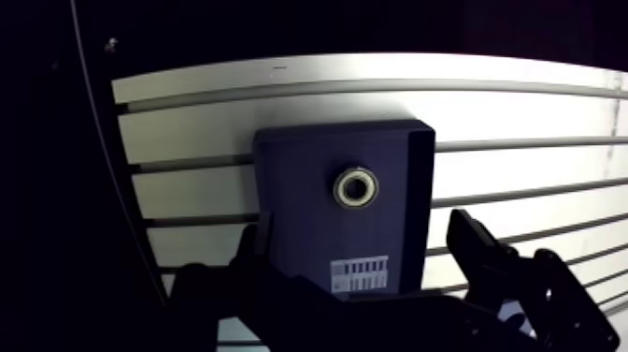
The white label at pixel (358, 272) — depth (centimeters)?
30.3 centimeters
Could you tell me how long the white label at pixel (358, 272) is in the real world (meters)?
0.051 meters
